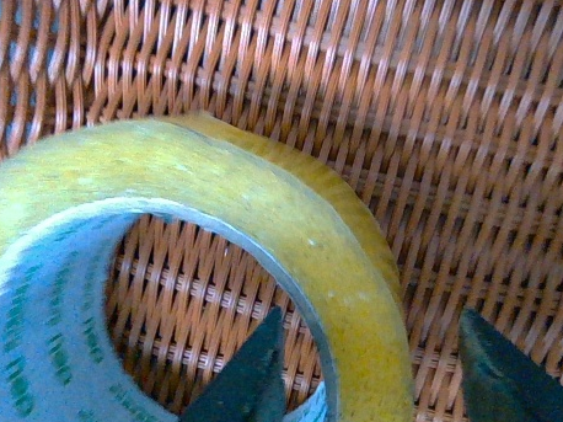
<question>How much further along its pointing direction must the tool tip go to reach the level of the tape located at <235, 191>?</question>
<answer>0.4 inches forward.</answer>
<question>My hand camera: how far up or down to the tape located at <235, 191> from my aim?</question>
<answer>Moving 1.0 inches up aligns it.</answer>
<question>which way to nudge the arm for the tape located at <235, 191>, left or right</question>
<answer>For the tape located at <235, 191>, it's left.</answer>
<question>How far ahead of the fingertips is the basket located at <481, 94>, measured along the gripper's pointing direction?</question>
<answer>2.7 inches along the approach axis.</answer>
